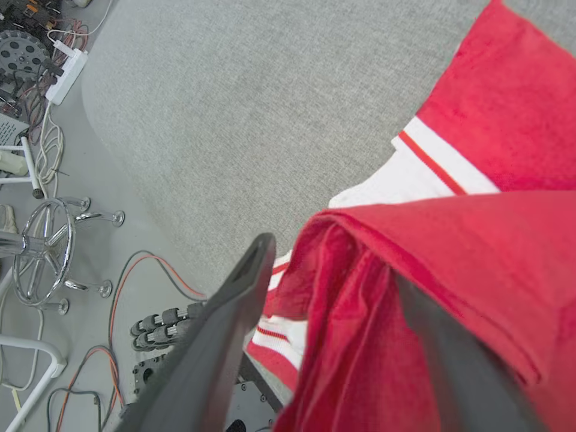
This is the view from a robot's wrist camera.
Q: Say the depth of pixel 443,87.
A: Approximately 0.132 metres.
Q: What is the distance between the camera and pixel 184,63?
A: Approximately 0.254 metres.
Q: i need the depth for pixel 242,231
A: Approximately 0.191 metres.
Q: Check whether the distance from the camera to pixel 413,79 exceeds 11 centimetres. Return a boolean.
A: True
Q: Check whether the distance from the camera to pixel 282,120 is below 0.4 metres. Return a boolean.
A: True
